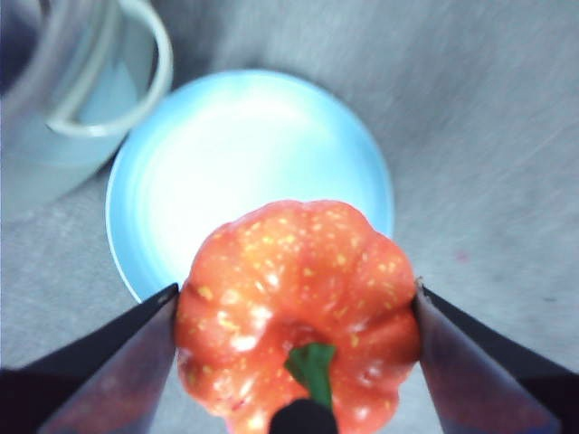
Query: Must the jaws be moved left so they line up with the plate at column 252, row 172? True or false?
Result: true
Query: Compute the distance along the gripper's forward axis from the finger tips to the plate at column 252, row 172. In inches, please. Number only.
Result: 7.3
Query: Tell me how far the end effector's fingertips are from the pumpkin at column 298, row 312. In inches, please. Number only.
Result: 1.1
